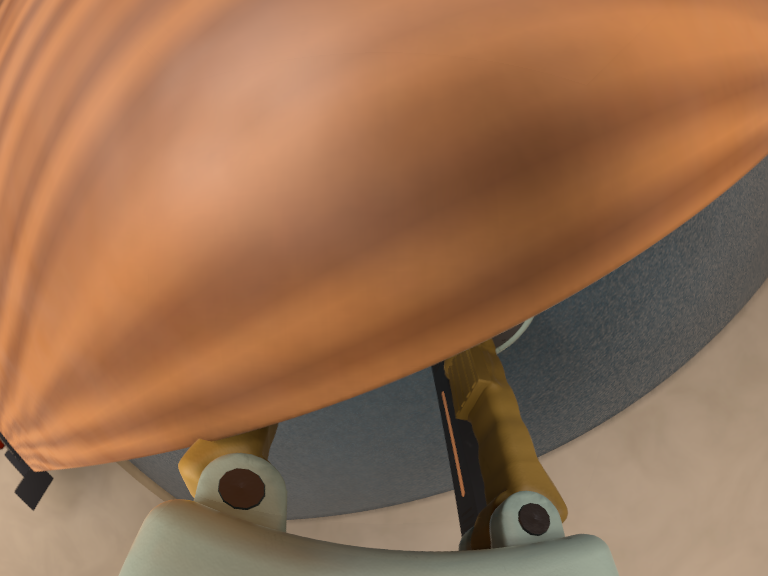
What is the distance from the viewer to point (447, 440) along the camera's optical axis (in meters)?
0.43

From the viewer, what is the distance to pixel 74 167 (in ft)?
0.09

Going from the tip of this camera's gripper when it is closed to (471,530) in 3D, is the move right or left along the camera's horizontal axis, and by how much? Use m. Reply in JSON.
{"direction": "right", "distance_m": 0.021}

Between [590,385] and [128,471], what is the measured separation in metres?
3.22

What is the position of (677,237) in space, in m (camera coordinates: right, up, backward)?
(1.199, 0.206, -0.795)

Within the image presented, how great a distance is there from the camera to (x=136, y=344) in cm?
4.2

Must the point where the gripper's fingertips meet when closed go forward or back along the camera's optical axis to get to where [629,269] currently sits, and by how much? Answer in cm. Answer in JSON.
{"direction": "forward", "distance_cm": 72.3}

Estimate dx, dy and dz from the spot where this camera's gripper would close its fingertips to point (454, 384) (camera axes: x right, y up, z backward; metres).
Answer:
(0.027, -0.021, 0.014)

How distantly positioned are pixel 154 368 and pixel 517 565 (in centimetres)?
7.3

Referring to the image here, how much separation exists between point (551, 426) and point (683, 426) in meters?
0.79

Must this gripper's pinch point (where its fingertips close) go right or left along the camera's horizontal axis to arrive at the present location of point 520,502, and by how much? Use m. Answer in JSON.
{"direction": "right", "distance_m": 0.029}

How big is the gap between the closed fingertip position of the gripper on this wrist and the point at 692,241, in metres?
1.51

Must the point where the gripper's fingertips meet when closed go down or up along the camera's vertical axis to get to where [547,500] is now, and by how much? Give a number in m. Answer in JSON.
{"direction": "down", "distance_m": 0.033}

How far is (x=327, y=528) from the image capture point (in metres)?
1.49

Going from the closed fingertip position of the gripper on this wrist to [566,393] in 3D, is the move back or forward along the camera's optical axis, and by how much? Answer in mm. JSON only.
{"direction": "forward", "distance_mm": 964}

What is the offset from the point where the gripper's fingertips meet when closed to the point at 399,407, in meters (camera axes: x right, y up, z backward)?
(0.057, -0.443, -0.966)

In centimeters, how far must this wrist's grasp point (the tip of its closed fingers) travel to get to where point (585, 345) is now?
118.9

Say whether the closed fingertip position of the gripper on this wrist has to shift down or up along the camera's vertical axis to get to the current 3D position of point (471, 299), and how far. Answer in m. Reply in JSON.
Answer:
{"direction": "up", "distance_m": 0.018}

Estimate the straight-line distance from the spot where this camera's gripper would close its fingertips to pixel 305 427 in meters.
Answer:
1.23

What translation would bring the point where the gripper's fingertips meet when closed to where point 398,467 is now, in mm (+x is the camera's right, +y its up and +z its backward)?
(68, -857, -1152)
